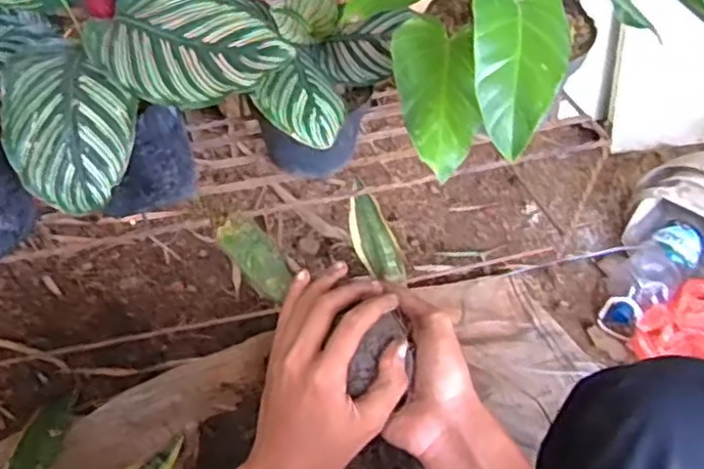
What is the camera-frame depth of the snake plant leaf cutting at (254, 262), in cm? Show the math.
Edge pixels: (227, 220), (284, 300)
Physical span across the line of sight ≈ 7.8 cm
Apparent span = √((284 − 227)² + (300 − 220)²) = 98 px
Focal length ≈ 700 px
Depth = focal length × physical span ÷ apparent span = 700 × 7.8 ÷ 98 = 55.7 cm
